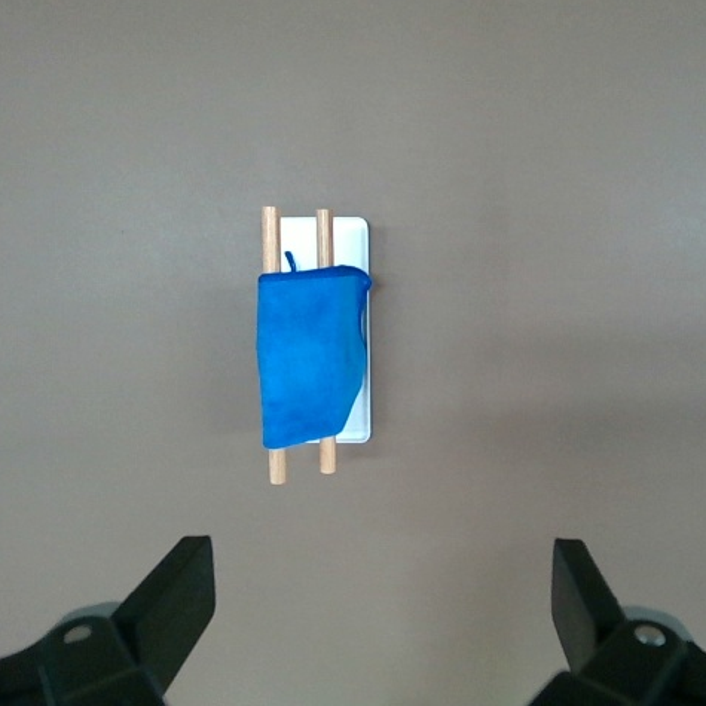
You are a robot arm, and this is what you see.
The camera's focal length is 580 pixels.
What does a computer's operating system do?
It manages the computer's hardware and lets other programs run on it.
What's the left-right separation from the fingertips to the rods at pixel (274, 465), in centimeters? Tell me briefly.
Something like 12.1 cm to the left.
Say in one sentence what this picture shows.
A blue cloth lies over two wooden rods and a white rectangular object on a plain grey surface, with dark gripper fingers at the bottom edge.
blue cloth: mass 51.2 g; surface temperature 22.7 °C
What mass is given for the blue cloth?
51.2 g
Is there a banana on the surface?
No, there is no banana in view.
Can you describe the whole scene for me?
A small stack of items sits on a plain greyish surface, with a blue cloth draped over two light wooden rods and a white rectangular object with rounded corners. The two black fingers of a gripper reach in from the bottom corners. The rest of the surface is empty apart from soft shadows and reflections.
